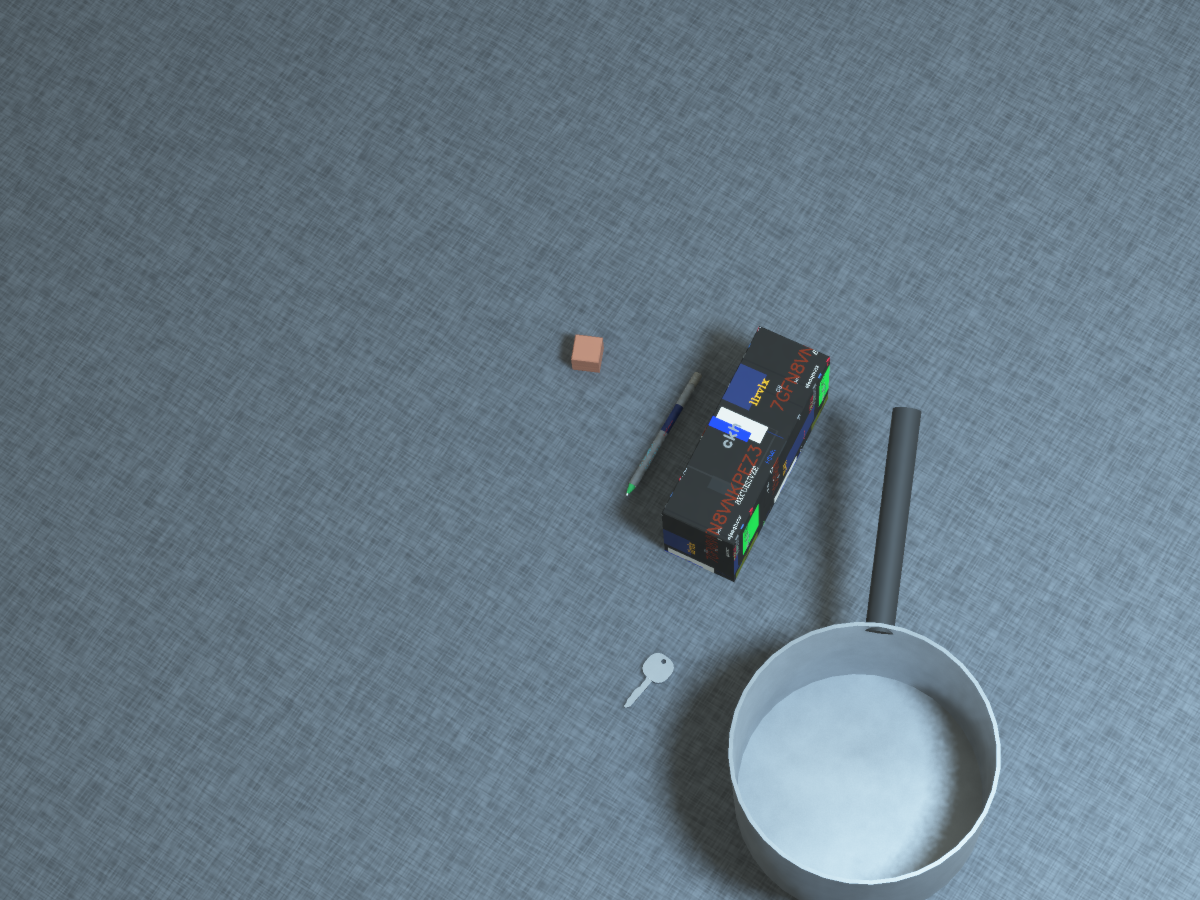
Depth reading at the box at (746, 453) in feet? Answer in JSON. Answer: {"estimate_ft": 7.9}
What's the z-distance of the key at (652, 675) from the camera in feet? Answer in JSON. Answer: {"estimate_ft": 7.9}
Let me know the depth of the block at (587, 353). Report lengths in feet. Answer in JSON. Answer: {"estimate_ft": 8.2}
